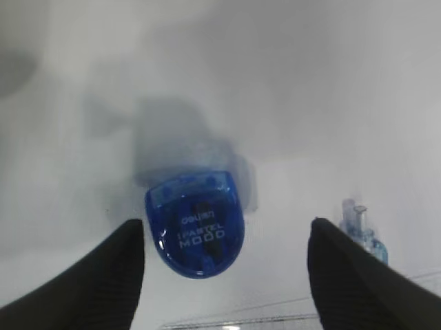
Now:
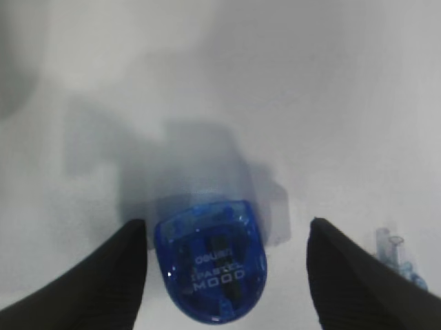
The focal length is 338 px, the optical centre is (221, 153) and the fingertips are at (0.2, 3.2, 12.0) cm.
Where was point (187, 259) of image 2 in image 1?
[174, 220]
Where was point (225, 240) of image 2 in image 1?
[208, 204]
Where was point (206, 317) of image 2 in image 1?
[191, 271]
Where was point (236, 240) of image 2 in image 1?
[218, 207]
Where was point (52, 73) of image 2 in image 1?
[50, 56]
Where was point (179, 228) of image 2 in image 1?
[167, 194]
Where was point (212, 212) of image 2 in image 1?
[197, 181]
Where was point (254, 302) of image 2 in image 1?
[233, 259]
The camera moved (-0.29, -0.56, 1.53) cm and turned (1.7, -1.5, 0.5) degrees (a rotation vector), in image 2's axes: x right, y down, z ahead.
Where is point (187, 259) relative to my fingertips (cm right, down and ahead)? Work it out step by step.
Same point in image 1: (174, 220)
Lens distortion: small
Without the rotation = (174, 220) rotated by (-1.7, 1.5, -0.5) degrees = (183, 231)
Parallax in y = 231 - 259 = -28 px
Pixels from centre = 231 - 153 = 78 px
Depth = (focal length * move down - pixels from centre * move ahead) / parallax = (338 * (-0.56) - 78 * 1.53) / (-28) = (-189.28 - 119.34) / (-28) = -308.62 / (-28) = 11.0 cm
Right of the camera = (x - centre x) * depth / focal length = (187 - 221) * 11.0 / 338 = -1.1 cm
Down from the camera = (y - centre y) * depth / focal length = (259 - 153) * 11.0 / 338 = 3.4 cm
Offset = (right, down, depth) - fingertips = (-1.1, 3.4, 11.0) - (0.2, 3.2, 12.0) = (-1.3, 0.2, -1.0) cm
Would closing now pinch that exact spot? yes
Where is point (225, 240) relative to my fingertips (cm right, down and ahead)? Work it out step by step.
Same point in image 1: (208, 204)
Lens distortion: small
Without the rotation = (208, 204) rotated by (-1.7, 1.5, -0.5) degrees = (217, 214)
Parallax in y = 214 - 240 = -26 px
Pixels from centre = 214 - 153 = 61 px
Depth = (focal length * move down - pixels from centre * move ahead) / parallax = (338 * (-0.56) - 61 * 1.53) / (-26) = (-189.28 - 93.33) / (-26) = -282.61 / (-26) = 10.9 cm
Right of the camera = (x - centre x) * depth / focal length = (225 - 221) * 10.9 / 338 = 0.1 cm
Down from the camera = (y - centre y) * depth / focal length = (240 - 153) * 10.9 / 338 = 2.8 cm
Offset = (right, down, depth) - fingertips = (0.1, 2.8, 10.9) - (0.2, 3.2, 12.0) = (-0.1, -0.4, -1.1) cm
Would closing now pinch that exact spot? yes
